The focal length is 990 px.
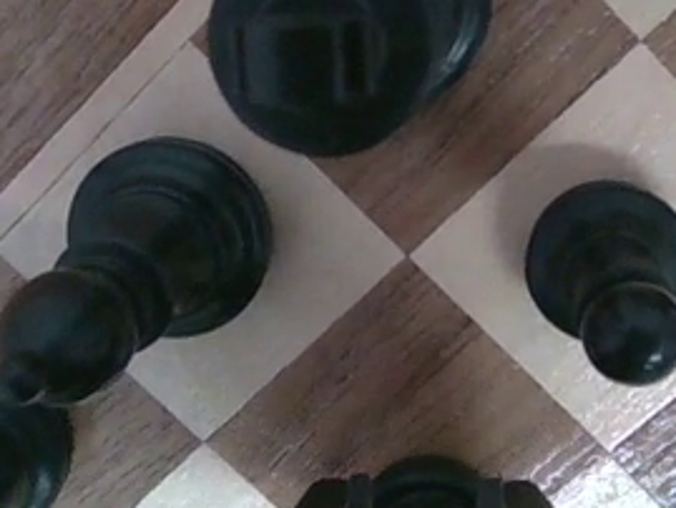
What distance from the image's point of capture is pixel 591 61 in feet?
0.293

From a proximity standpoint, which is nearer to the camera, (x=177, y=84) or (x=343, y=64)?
(x=343, y=64)

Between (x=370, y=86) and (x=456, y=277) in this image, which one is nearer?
(x=370, y=86)

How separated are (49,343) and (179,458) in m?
0.043

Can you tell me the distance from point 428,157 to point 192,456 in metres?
0.042

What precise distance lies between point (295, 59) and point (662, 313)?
0.039 m

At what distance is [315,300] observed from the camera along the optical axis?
101mm

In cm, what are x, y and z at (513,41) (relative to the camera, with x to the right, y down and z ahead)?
(1.6, -2.0, 9.0)

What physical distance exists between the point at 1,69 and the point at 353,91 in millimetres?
59

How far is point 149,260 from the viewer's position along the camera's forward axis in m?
0.080

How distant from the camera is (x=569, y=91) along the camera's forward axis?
0.090m

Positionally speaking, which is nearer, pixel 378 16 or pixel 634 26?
pixel 378 16

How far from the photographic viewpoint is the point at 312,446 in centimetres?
10.6

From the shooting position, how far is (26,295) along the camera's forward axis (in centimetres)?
7.1

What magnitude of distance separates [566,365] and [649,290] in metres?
0.026

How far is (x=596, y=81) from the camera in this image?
0.090 metres

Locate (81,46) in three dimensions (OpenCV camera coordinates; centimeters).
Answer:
(-2.5, -2.0, 9.6)

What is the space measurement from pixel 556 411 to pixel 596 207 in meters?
0.024

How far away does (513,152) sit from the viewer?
9.3 cm

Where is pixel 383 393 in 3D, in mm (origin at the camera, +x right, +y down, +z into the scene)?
(5, 14, 103)

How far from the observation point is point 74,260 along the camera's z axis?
7.9 centimetres
